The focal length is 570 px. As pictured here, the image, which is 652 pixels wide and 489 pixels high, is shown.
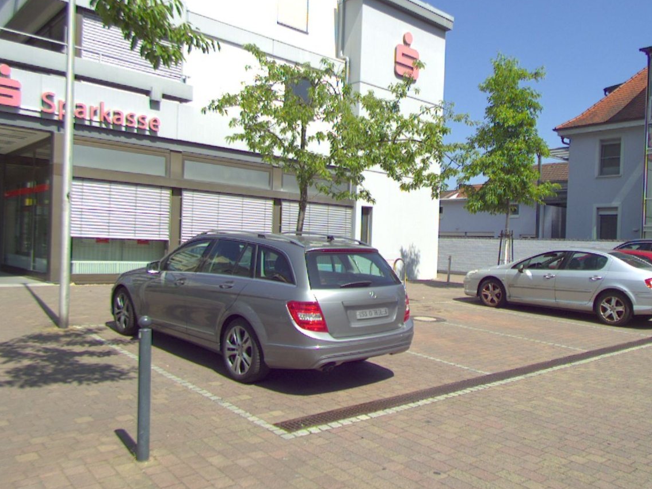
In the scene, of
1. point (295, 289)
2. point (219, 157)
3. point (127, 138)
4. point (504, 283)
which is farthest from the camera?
point (219, 157)

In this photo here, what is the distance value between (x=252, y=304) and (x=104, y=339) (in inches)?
110

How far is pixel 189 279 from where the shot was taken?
649cm

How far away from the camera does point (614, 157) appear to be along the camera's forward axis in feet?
85.6

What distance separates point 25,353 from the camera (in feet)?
21.1

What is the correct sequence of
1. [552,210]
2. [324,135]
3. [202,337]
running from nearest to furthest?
[202,337] < [324,135] < [552,210]

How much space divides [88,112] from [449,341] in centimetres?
968

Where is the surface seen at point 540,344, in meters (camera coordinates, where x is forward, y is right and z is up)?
(8.32, 3.18, -1.43)

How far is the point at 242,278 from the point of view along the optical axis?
590 cm

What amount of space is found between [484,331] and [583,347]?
152 cm

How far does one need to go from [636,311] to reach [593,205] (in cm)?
1720

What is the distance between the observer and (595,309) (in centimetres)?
1118

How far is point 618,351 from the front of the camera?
26.3 feet

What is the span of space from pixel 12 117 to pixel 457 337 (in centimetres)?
1014

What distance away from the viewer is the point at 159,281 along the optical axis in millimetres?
6936

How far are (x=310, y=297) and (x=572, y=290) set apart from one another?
8.19m

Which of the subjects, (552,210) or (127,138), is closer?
(127,138)

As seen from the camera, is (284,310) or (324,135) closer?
(284,310)

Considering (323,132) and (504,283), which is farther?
(504,283)

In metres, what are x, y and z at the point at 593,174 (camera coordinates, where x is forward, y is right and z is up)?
(26.73, 12.73, 3.24)

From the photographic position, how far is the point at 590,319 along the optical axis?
11400mm

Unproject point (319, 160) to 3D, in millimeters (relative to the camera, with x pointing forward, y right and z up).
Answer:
(10014, -111, 1421)

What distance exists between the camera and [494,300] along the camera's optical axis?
44.6 ft
